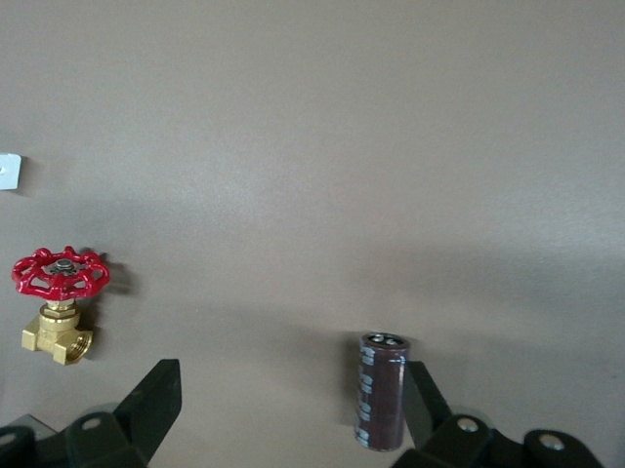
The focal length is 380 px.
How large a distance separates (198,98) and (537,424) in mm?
300

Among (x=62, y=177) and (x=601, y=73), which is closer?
(x=601, y=73)

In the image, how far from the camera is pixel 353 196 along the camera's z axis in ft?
0.789

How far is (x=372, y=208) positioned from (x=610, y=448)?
20.5 cm

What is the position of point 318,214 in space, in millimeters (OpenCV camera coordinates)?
(2, -15, 244)

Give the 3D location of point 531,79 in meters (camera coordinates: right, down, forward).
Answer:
(0.130, -0.095, 0.225)

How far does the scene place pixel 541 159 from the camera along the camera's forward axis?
226 millimetres

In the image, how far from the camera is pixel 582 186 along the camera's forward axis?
0.224 metres

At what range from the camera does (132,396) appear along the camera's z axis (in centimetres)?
12.0

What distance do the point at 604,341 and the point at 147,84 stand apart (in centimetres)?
33.3

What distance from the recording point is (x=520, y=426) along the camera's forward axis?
234 millimetres

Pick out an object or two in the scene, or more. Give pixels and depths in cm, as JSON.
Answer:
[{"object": "upright electrolytic capacitor", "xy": [380, 392], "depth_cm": 21.5}]

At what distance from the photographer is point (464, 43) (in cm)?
22.9

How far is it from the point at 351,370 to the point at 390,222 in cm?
9.9

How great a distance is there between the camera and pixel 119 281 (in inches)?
10.33

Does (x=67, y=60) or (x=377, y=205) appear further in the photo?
(x=67, y=60)

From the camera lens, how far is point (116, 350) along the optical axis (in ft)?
0.869

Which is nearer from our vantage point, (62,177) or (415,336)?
(415,336)
